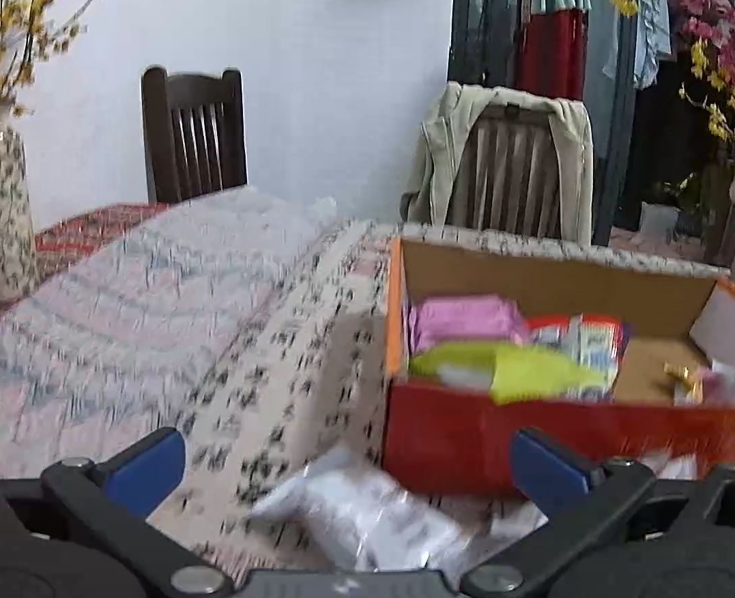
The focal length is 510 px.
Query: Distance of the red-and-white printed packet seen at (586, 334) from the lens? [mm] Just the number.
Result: 347
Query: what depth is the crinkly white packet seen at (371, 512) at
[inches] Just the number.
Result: 7.9
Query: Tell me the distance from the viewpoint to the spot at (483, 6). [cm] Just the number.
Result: 180.5
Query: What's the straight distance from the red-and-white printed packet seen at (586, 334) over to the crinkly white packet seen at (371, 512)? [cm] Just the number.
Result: 22.4
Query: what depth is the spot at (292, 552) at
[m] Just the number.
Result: 0.208
